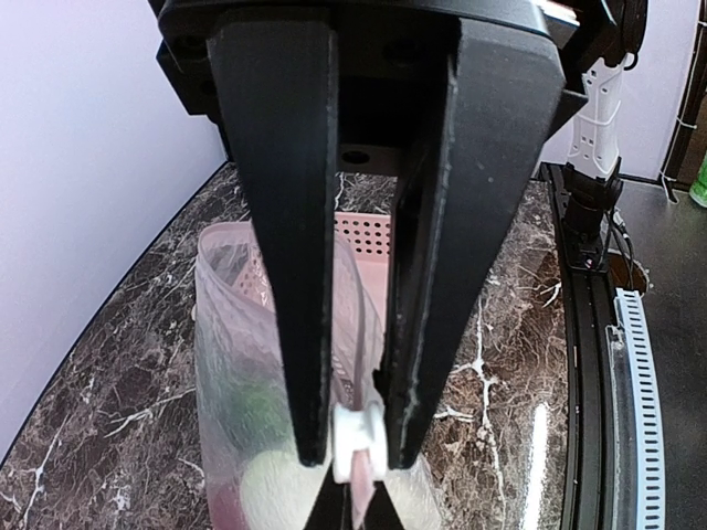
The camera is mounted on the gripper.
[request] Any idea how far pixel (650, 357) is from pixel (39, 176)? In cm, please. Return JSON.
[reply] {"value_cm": 89.8}
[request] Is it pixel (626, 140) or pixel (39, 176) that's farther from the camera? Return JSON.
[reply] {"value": "pixel (626, 140)"}
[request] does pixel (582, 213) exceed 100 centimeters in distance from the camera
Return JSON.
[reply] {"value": false}
